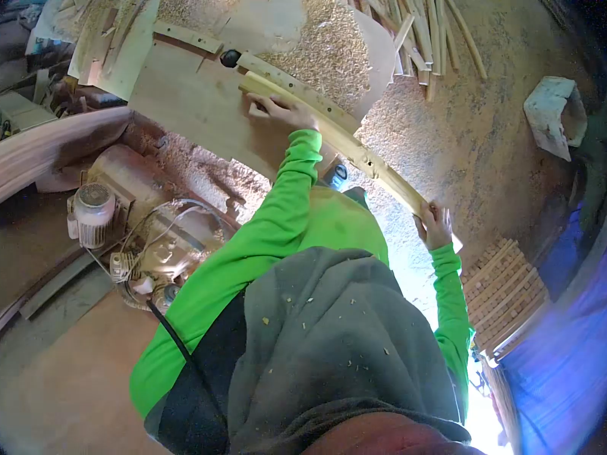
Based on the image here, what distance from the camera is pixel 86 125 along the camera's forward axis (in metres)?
0.761

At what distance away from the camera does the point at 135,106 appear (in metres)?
0.429

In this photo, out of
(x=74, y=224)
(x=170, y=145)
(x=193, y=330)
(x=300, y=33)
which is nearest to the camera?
(x=193, y=330)

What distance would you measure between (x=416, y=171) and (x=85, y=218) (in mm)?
1679

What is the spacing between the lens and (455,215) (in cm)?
137.9

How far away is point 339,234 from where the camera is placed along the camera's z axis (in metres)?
0.424

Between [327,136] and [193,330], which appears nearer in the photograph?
[193,330]

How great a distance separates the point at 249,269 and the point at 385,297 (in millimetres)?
164

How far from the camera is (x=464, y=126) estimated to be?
108.3cm

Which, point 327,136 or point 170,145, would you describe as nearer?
point 327,136

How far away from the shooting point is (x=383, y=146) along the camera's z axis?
1.216 m

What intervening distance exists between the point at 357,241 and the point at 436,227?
20.8 cm

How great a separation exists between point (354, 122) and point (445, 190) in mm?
1178

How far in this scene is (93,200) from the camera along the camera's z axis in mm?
610

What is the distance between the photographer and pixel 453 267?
0.460m

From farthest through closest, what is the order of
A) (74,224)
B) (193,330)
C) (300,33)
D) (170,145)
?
(170,145) > (74,224) > (300,33) > (193,330)

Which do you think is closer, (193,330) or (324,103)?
(193,330)

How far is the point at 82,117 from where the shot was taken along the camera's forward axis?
714mm

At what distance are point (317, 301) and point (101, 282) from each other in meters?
1.107

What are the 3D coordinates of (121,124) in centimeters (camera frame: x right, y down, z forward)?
(-115.0, -67.8, 104.5)

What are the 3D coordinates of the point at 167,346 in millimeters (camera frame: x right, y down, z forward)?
(-119, 107, 162)

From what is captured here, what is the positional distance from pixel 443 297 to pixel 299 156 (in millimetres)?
432

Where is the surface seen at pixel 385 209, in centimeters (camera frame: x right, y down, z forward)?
(52.1, -11.1, 140.7)
